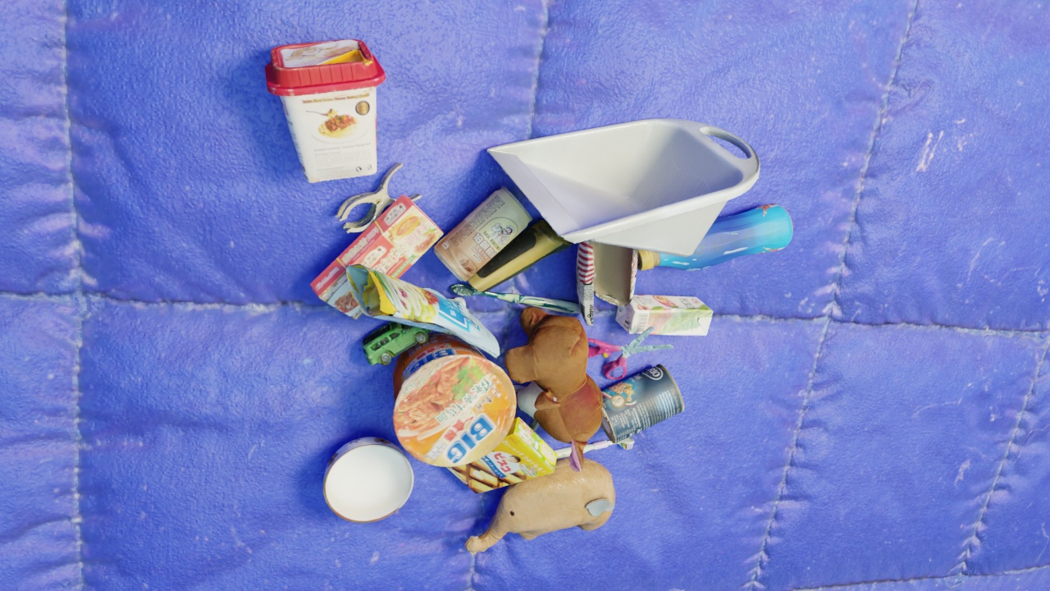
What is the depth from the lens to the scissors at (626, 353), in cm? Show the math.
Opposite edges: (588, 338), (672, 347)
True size across the line of sight ≈ 11.5 cm
Size in the image = sqrt((672 - 588)^2 + (347 - 338)^2) = 84 px
Focal length ≈ 750 px
Distance = focal length * true size / size in the image = 750 * 11.5 / 84 = 102.7 cm
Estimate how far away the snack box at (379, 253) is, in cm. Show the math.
Opposite edges: (329, 305), (424, 212)
True size across the line of sight ≈ 15.6 cm
Size in the image = sqrt((424 - 329)^2 + (305 - 212)^2) = 133 px
Distance = focal length * true size / size in the image = 750 * 15.6 / 133 = 88.0 cm
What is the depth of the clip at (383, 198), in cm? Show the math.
Opposite edges: (350, 233), (417, 193)
True size across the line of sight ≈ 9.1 cm
Size in the image = sqrt((417 - 350)^2 + (233 - 193)^2) = 78 px
Distance = focal length * true size / size in the image = 750 * 9.1 / 78 = 87.5 cm
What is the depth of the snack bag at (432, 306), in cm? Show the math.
Opposite edges: (349, 285), (492, 333)
True size across the line of sight ≈ 17.5 cm
Size in the image = sqrt((492 - 349)^2 + (333 - 285)^2) = 151 px
Distance = focal length * true size / size in the image = 750 * 17.5 / 151 = 86.9 cm
